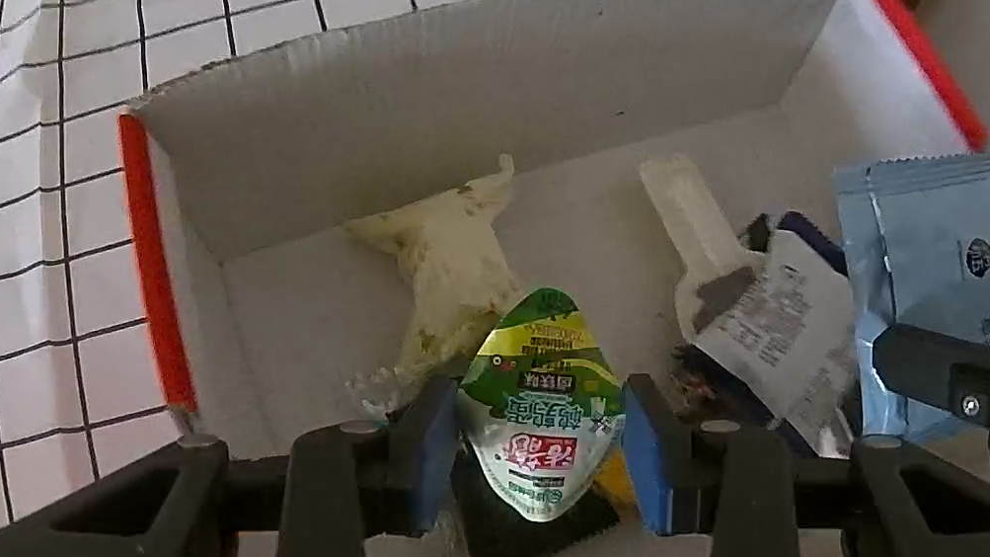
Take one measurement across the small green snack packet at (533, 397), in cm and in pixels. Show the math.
Real size: about 3.8 cm
Opposite edges: (495, 327), (585, 489)
Size in pixels = sqrt((585 - 495)^2 + (489 - 327)^2) = 185 px
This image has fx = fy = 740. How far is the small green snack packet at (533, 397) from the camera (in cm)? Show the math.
Distance from the camera = focal length * real size / size in pixels = 740 * 3.8 / 185 = 15.2 cm
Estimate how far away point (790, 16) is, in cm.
29.0
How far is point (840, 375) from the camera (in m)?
0.242
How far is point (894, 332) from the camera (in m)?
0.179
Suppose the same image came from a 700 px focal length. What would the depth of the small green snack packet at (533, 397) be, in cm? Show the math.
Distance from the camera = focal length * real size / size in pixels = 700 * 3.8 / 185 = 14.4 cm
